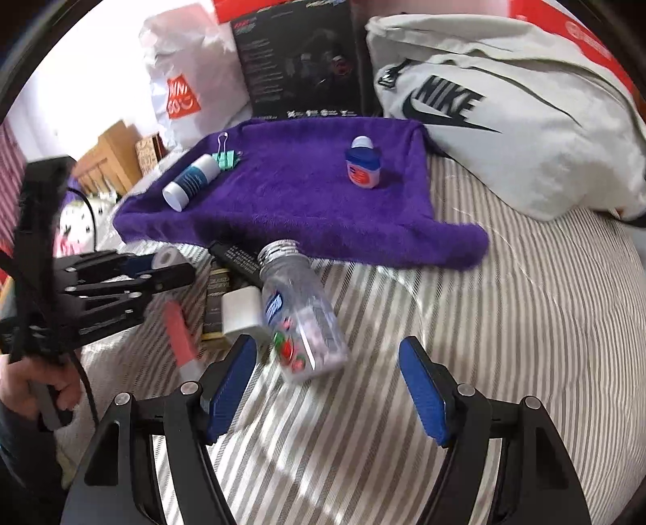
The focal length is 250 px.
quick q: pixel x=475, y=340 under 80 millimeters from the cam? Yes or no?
no

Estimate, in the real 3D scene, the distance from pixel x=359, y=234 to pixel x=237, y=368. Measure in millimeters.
about 103 millimeters

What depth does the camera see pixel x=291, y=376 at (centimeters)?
about 11.7 centimeters

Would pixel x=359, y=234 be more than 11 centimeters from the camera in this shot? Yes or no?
yes

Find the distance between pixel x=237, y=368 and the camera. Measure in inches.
about 3.4 inches

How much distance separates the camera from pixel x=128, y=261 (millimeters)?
about 161 millimeters

